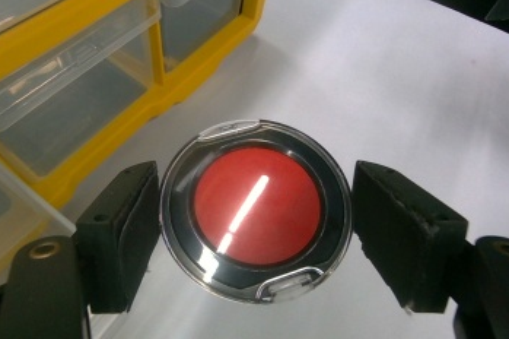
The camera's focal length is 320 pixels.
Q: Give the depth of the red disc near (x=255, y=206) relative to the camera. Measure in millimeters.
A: 87 mm
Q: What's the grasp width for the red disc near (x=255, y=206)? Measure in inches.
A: 1.4 in
